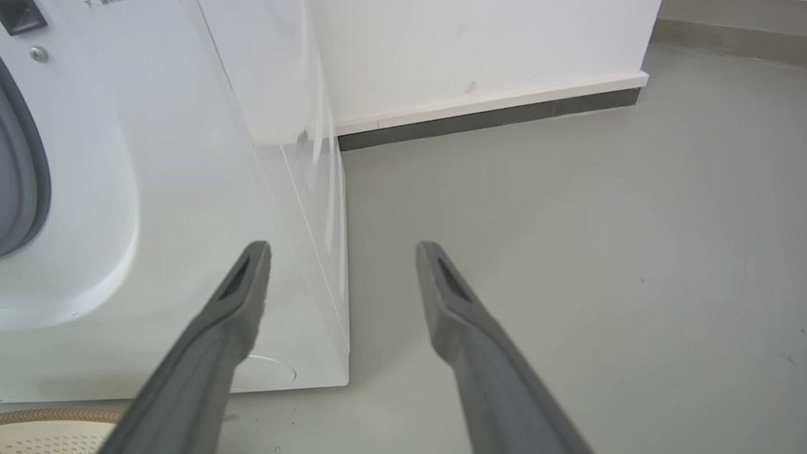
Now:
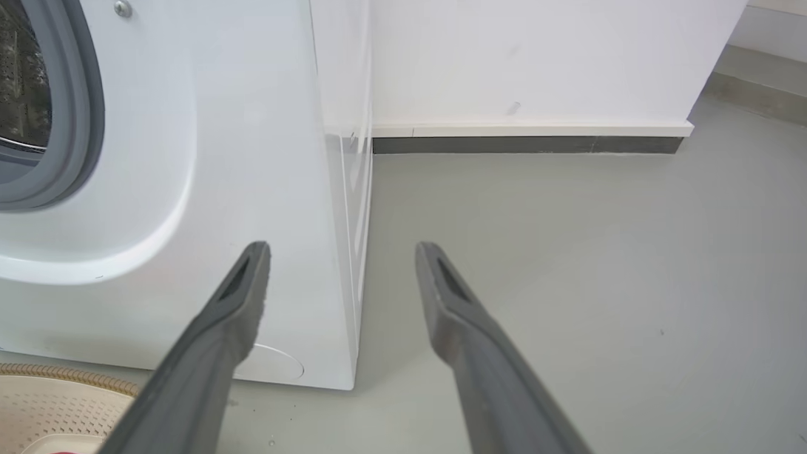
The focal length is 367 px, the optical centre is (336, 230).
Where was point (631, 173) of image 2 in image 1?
[595, 131]
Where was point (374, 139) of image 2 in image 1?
[340, 137]
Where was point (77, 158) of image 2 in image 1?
[29, 203]
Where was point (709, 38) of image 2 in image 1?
out of view
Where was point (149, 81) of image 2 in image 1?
[79, 118]
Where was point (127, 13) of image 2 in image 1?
[43, 58]
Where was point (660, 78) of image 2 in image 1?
[607, 35]
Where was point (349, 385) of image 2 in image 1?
[344, 380]
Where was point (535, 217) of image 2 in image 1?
[506, 188]
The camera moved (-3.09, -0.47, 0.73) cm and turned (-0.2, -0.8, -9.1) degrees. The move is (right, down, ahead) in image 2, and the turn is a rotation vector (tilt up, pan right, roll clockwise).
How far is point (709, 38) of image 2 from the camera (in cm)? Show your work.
In image 1: out of view, so can't triangulate
Depth by eye ≈ 64.9 cm
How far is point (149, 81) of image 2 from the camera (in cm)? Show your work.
In image 1: (79, 118)
Lens distortion: small
Without the rotation = (79, 118) rotated by (0.2, 0.8, 9.1) degrees = (107, 79)
Disparity in x = 107 − 149 = -42 px
Pixels from centre = 107 − 336 = -229 px
Depth = (focal length × move right − pixels from centre × move ahead) / disparity = (367 × (-3.09) − (-229) × 0.73) / (-42) = (-1134.03 − (-167.17)) / (-42) = -966.86 / (-42) = 23.0 cm
